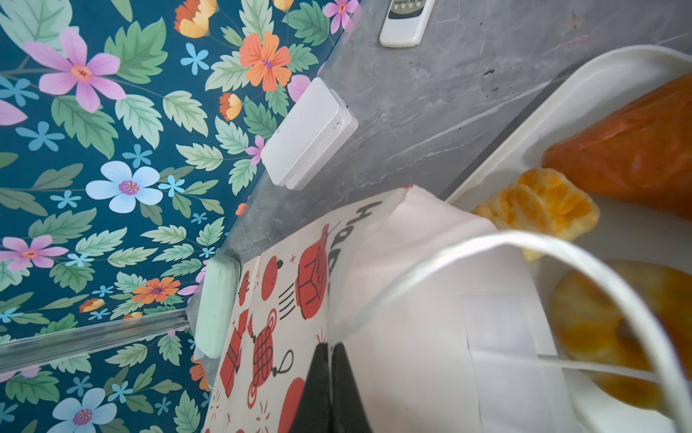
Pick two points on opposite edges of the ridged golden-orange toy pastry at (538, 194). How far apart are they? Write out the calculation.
True size ≈ 4.8 cm
Edge pixels: (533, 231), (543, 168)
Size in the image = √((543 − 533)² + (231 − 168)²) = 64 px
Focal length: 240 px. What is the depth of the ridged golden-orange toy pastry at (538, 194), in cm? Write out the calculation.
Depth = focal length × true size ÷ size in the image = 240 × 4.8 ÷ 64 = 18.0 cm
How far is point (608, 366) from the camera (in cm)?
15.9
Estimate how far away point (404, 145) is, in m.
0.299
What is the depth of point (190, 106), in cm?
34.0
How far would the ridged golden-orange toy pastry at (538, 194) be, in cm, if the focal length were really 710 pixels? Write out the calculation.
Depth = focal length × true size ÷ size in the image = 710 × 4.8 ÷ 64 = 53.2 cm
